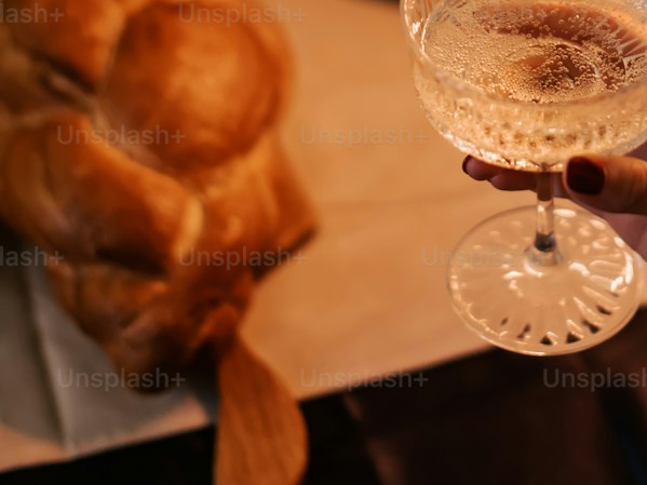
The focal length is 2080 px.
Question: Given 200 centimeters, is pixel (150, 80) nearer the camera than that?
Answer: yes

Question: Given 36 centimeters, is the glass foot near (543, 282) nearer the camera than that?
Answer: no

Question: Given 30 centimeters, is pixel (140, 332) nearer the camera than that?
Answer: no

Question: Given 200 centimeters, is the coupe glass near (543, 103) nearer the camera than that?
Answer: yes

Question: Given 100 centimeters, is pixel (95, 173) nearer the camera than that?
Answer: yes

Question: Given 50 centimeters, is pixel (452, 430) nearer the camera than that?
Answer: no

